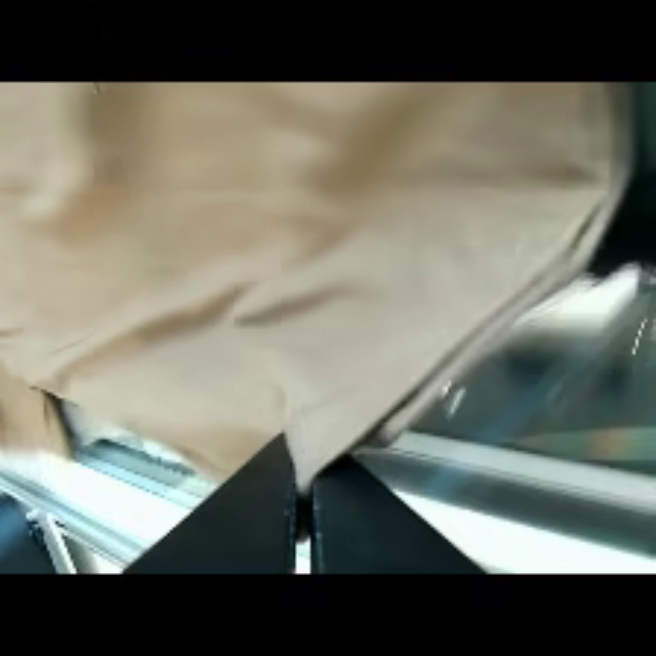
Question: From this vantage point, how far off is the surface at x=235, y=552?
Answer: approx. 10.4 centimeters

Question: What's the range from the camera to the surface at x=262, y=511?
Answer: approx. 11.8 centimeters

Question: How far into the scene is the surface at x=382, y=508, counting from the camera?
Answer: approx. 12.0 centimeters

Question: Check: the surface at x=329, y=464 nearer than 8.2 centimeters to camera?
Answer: no

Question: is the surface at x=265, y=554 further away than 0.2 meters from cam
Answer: no

